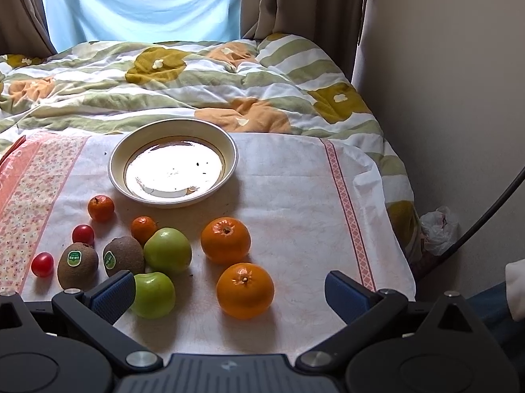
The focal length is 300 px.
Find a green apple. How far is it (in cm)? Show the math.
Position in the image: (167, 250)
Opposite edges: (143, 251), (191, 251)
Apparent size = 191 - 143 = 48 px
True size ~ 5.6 cm
Depth = focal length * true size / apparent size = 300 * 5.6 / 48 = 35.0 cm
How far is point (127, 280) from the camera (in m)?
0.12
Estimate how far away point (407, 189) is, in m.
0.66
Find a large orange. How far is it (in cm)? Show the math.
Position in the image: (244, 288)
Opposite edges: (218, 303), (270, 277)
Apparent size = sqrt((270 - 218)**2 + (303 - 277)**2) = 58 px
True size ~ 6.1 cm
Depth = focal length * true size / apparent size = 300 * 6.1 / 58 = 31.6 cm
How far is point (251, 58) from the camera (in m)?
1.22
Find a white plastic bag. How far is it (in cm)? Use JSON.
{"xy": [438, 225], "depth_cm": 72.4}
